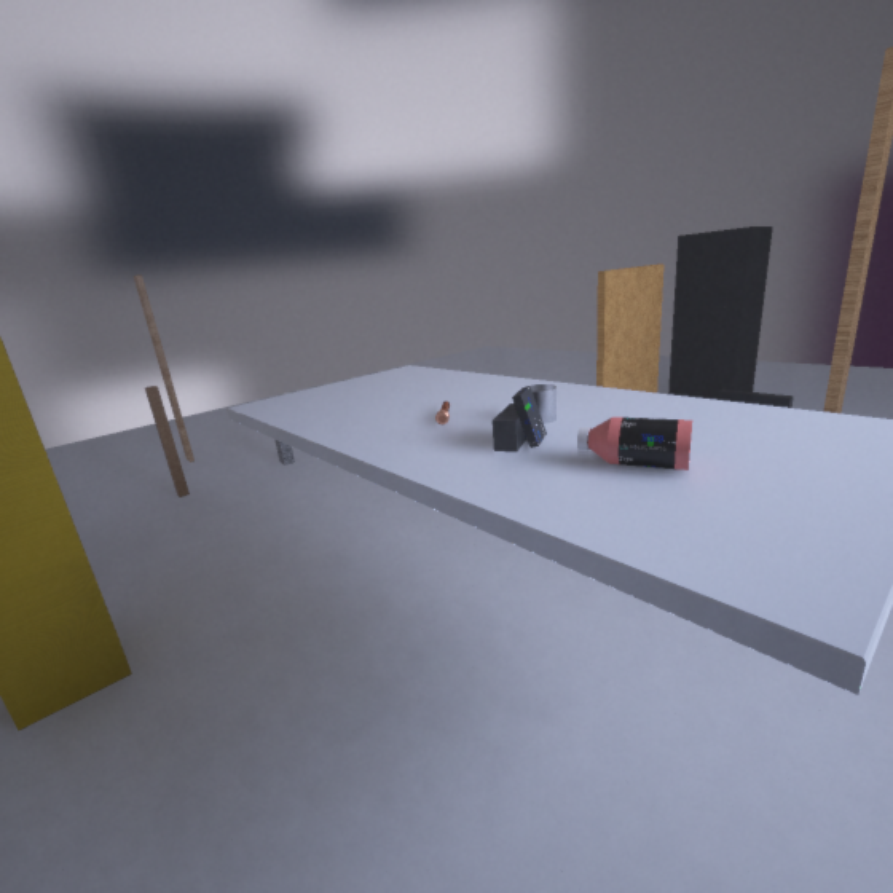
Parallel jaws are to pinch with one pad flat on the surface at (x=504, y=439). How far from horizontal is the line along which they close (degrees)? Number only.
0
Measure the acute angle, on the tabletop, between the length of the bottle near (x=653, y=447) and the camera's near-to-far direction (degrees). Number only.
61
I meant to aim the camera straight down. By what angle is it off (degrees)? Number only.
71
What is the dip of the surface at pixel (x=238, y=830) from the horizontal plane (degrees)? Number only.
0
